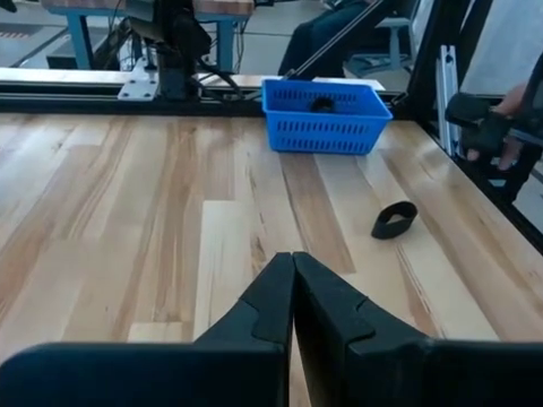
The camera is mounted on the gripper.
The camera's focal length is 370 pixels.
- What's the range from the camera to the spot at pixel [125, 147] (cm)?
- The distance between the lens and the spot at pixel [125, 147] is 44.5 centimeters.
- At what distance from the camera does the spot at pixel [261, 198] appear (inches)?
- The camera sees the spot at pixel [261, 198] at a depth of 15.0 inches.
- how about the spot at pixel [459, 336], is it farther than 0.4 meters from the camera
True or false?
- false
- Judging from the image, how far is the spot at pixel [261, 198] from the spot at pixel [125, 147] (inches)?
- Measured point to point, the spot at pixel [261, 198] and the spot at pixel [125, 147] are 7.6 inches apart.
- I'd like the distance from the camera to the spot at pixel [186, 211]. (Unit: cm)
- From the lens, the spot at pixel [186, 211] is about 35.6 centimeters away.
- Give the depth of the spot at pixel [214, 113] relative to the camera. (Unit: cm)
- In camera coordinates, the spot at pixel [214, 113] has a depth of 52.8 centimeters.
